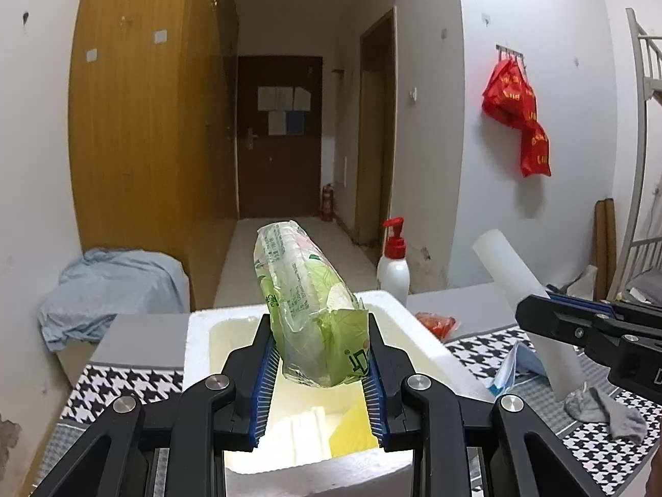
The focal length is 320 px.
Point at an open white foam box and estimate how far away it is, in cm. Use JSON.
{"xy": [314, 473], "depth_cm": 11.6}
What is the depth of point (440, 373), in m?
0.183
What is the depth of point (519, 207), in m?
1.463
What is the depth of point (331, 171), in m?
3.930
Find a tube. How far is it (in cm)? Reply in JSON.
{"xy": [518, 294], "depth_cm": 14.2}
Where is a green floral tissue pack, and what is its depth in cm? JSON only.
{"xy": [306, 302], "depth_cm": 10.5}
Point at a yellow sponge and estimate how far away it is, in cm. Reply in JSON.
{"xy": [352, 430], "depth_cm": 24.1}
